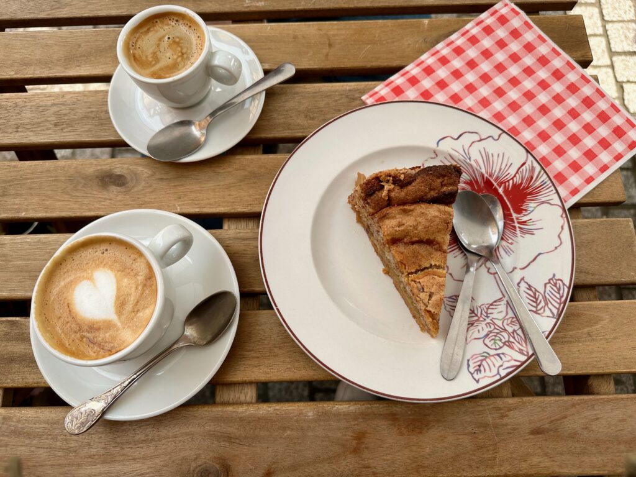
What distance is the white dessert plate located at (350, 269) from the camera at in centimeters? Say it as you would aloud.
Forty-six centimetres
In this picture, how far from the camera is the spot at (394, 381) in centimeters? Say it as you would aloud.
Forty-two centimetres
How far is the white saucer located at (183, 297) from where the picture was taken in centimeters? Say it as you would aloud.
Forty-four centimetres
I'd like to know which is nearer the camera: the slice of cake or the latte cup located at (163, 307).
The latte cup
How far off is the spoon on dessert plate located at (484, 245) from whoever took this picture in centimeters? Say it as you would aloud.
Forty-five centimetres
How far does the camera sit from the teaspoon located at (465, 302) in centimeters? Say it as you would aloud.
Forty-four centimetres
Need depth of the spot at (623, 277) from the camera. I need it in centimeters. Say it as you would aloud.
Forty-six centimetres
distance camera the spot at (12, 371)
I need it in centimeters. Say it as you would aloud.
Forty-four centimetres
